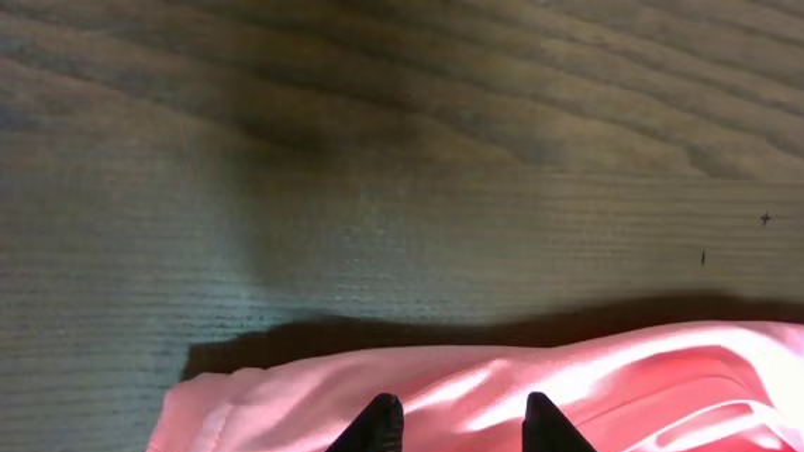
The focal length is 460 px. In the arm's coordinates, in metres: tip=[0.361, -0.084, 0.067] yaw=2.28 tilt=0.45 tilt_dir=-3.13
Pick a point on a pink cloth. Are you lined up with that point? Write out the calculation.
Pink cloth: pixel (737, 414)
Spot straight below the gripper: (388, 322)
Offset right in the picture ≈ 0.142 m
Offset up in the picture ≈ -0.043 m
Picture right, in the arm's axes = (cos(yaw), sin(yaw)) = (cos(2.28), sin(2.28)) = (-0.651, 0.759)
Picture up, in the arm's axes = (-sin(yaw), cos(yaw)) = (-0.759, -0.651)
Move = offset right × picture right + offset up × picture up = 0.142 × (-0.651, 0.759) + (-0.043) × (-0.759, -0.651) = (-0.060, 0.136) m
Goal = tip + move = (0.361, -0.084) + (-0.060, 0.136) = (0.301, 0.052) m
Distance to move = √((-0.060)² + 0.136²) = 0.149 m
Lined up (within 0.02 m)? 0.149 ≥ 0.02, so no
